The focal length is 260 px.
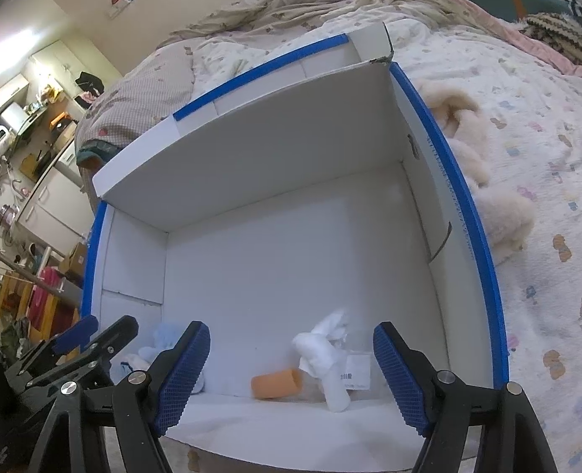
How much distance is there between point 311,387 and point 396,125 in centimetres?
23.6

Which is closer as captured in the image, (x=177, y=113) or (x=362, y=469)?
(x=362, y=469)

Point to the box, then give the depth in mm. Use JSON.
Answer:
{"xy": [253, 144], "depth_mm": 217}

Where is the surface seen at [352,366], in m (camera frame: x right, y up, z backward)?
(0.049, -0.102, -0.182)

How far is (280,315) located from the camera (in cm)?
23.6

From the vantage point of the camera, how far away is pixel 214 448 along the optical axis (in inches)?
3.91

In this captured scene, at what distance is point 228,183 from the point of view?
0.868 feet

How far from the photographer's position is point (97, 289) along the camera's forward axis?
221 millimetres

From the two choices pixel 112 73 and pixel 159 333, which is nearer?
pixel 159 333

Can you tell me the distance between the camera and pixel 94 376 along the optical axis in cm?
9.8

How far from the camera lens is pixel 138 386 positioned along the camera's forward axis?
2.39 inches

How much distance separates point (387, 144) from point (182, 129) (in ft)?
1.232

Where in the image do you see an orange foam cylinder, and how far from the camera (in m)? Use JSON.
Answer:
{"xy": [277, 383], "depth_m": 0.199}

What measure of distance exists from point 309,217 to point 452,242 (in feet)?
0.507

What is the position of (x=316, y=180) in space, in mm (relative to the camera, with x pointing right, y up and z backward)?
(27, 59, -268)

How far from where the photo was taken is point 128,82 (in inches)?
22.87

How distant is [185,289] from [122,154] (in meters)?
0.216

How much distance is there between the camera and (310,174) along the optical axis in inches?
10.19

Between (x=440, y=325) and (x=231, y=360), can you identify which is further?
(x=231, y=360)

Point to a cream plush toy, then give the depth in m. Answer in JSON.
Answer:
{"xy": [502, 217], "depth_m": 0.153}

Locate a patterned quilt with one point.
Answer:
(559, 202)
